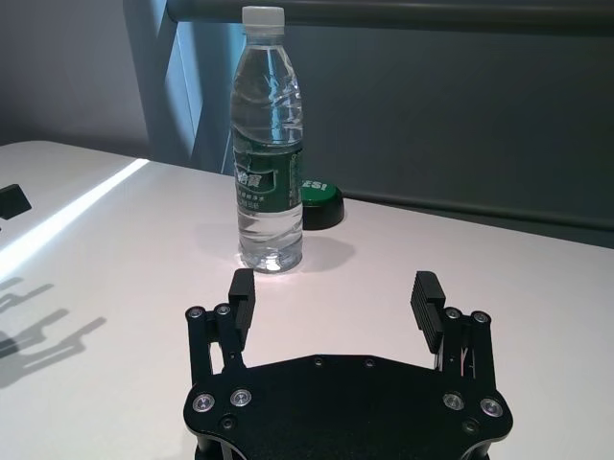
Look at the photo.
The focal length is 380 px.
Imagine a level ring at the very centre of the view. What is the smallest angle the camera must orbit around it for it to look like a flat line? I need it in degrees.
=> 30 deg.
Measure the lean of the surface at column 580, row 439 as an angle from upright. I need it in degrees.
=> 90 deg.
